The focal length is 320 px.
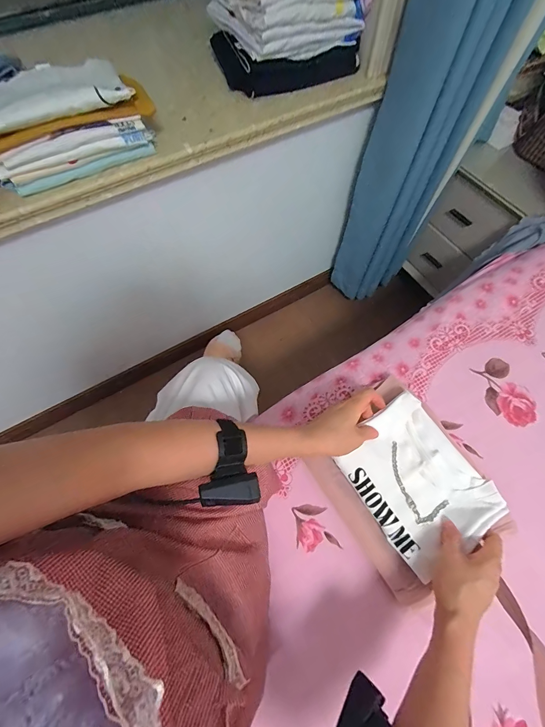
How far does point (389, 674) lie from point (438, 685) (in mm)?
130

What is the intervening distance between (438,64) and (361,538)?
86.7cm

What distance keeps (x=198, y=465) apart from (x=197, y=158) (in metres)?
0.589

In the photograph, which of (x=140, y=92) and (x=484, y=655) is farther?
(x=140, y=92)

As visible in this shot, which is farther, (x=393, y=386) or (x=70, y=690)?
(x=393, y=386)

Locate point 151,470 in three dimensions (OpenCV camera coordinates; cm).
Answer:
(-13.0, 11.6, 34.1)

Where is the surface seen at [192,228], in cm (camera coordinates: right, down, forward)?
(-19.8, -33.6, 78.9)

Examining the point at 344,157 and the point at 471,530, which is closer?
the point at 471,530

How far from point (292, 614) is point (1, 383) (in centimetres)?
79.1

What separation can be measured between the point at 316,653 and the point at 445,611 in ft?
0.640

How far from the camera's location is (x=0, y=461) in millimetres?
251

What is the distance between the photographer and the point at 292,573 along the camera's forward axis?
0.481m

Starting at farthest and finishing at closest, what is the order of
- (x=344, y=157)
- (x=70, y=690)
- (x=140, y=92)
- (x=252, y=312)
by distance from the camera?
(x=252, y=312) → (x=344, y=157) → (x=140, y=92) → (x=70, y=690)

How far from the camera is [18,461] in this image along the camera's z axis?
0.260m

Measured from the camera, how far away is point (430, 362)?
606 millimetres

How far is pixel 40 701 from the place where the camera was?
0.173m

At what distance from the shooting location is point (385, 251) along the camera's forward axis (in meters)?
1.016

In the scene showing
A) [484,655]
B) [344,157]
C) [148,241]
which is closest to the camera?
[484,655]

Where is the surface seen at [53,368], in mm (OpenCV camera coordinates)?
(-556, 14, 806)

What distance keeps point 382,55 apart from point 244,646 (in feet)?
3.546

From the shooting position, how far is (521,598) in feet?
1.569

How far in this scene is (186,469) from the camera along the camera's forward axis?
363 millimetres

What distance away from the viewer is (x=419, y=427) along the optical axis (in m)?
0.503
